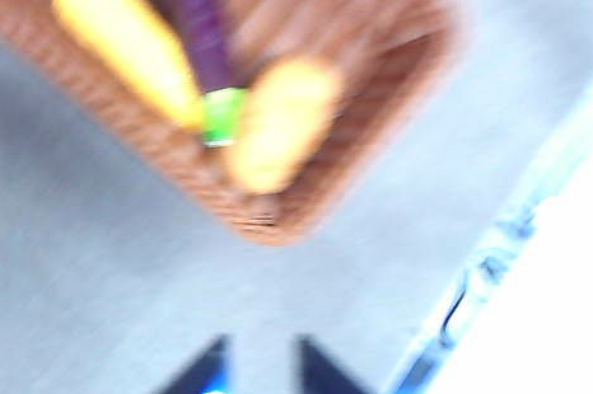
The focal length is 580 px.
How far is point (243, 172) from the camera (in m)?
0.391
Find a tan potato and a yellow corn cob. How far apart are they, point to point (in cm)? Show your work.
Tan potato: pixel (288, 115), depth ~ 38.5 cm
Yellow corn cob: pixel (98, 4), depth ~ 37.8 cm
Difference in the image plane ~ 14.2 cm
Depth difference = 38.5 - 37.8 = 0.7 cm
Distance = sqrt(difference in the image plane**2 + depth difference**2) = sqrt(14.2**2 + 0.7**2) = 14.2 cm
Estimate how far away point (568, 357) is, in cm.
45.3
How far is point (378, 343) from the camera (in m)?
0.435
